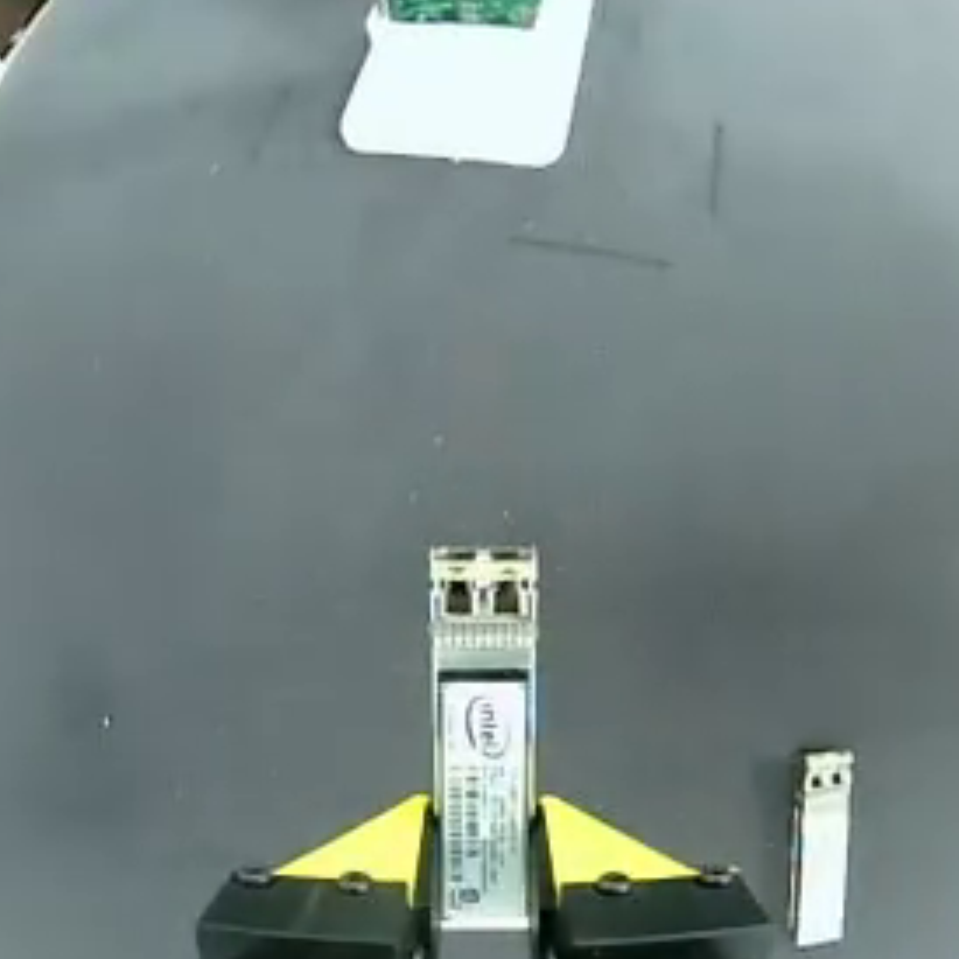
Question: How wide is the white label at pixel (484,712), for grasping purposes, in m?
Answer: around 0.014 m

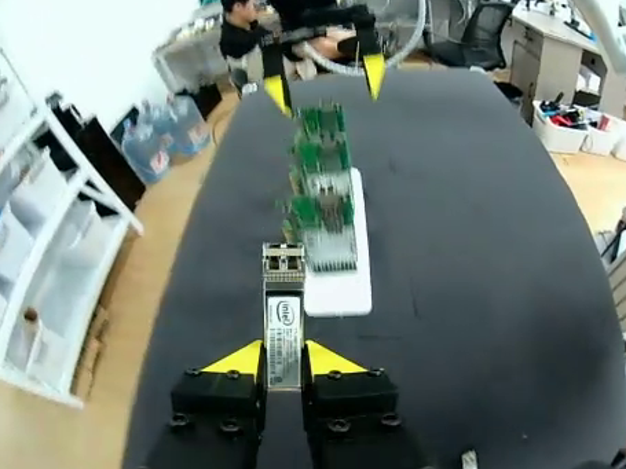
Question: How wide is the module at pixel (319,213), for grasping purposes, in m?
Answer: around 0.067 m

